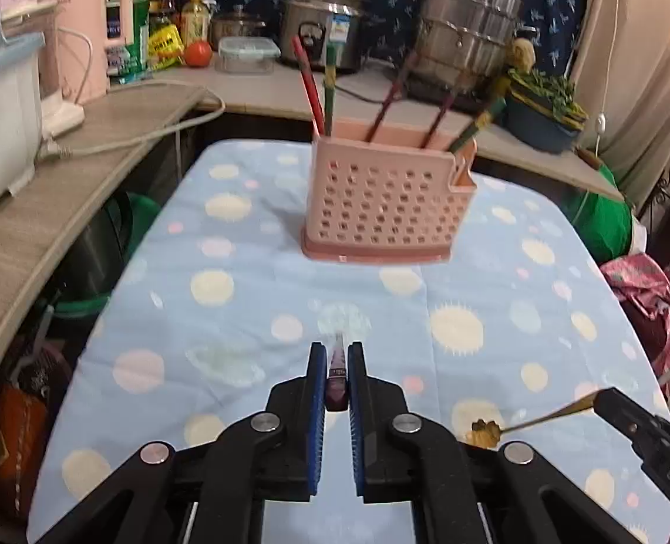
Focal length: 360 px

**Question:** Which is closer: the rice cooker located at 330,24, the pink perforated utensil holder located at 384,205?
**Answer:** The pink perforated utensil holder

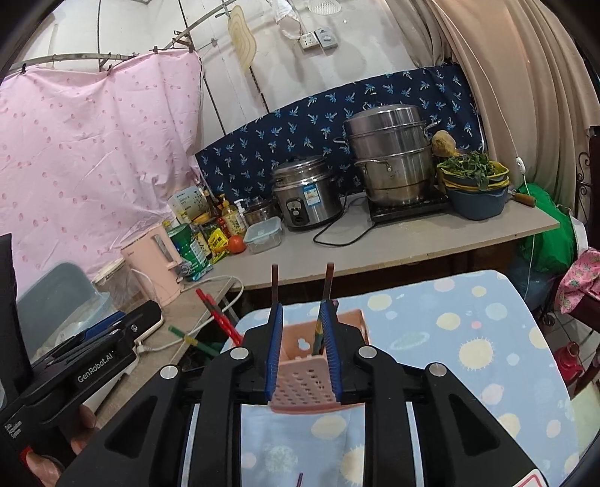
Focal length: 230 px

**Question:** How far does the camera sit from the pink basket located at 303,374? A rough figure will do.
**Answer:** 25 cm

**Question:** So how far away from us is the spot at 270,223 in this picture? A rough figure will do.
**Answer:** 92 cm

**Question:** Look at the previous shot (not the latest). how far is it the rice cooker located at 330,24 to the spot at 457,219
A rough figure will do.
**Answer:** 68 cm

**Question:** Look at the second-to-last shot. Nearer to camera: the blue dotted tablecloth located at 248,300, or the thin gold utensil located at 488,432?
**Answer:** The thin gold utensil

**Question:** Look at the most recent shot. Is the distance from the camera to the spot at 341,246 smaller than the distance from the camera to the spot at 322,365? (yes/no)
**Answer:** No

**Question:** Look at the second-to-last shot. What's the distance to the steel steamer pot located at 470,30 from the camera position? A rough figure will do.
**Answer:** 68 cm

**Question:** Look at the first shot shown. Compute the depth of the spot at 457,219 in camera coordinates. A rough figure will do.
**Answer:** 41 cm

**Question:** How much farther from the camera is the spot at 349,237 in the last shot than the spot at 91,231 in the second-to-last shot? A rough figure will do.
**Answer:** 23 cm

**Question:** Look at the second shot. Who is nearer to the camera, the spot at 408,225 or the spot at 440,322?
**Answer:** The spot at 440,322

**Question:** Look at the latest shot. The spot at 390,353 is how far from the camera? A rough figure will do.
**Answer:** 35 cm

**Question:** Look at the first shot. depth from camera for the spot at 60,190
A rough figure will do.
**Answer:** 32 cm

